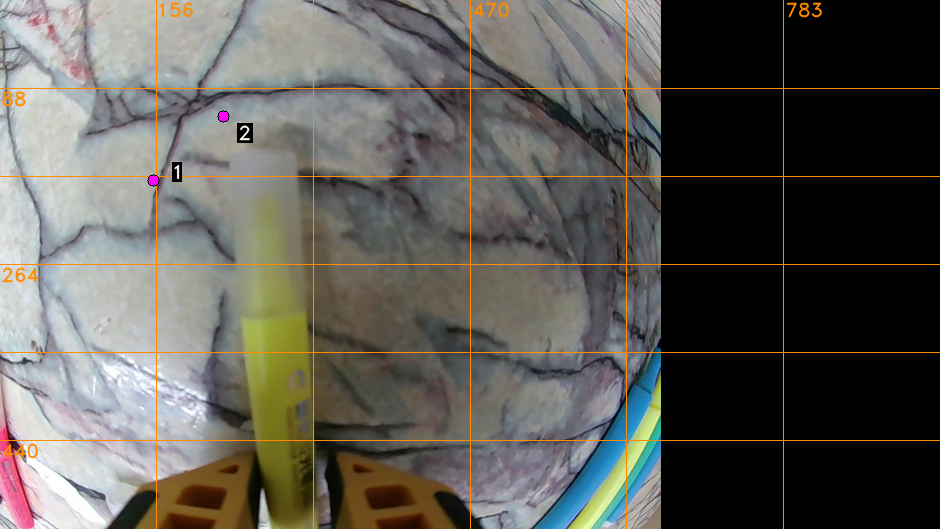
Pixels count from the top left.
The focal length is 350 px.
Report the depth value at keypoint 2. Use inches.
3 inches.
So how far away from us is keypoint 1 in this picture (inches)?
3 inches.
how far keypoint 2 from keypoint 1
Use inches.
1 inch.
